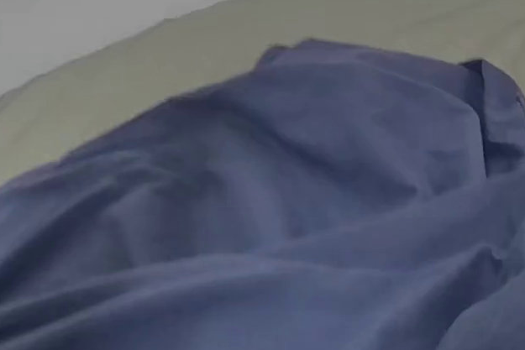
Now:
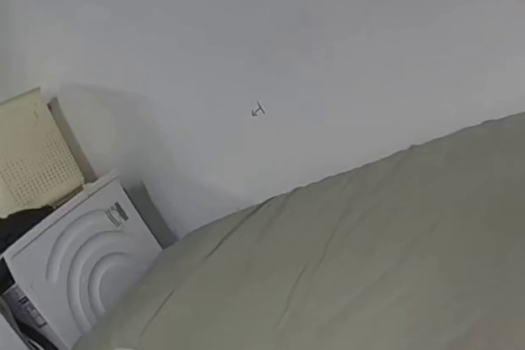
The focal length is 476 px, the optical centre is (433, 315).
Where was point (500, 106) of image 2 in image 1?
out of view
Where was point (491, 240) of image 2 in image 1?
hidden
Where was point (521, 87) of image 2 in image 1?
out of view
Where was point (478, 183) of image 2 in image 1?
[189, 67]
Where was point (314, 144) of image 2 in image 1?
[65, 21]
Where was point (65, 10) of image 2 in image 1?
out of view
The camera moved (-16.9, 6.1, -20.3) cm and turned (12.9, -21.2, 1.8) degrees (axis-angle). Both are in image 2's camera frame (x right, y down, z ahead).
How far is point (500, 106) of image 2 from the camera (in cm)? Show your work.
In image 1: out of view, so can't triangulate
Estimated depth ~ 119.5 cm
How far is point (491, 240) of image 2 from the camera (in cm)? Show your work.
In image 1: hidden, so can't triangulate
Estimated depth ~ 59.8 cm
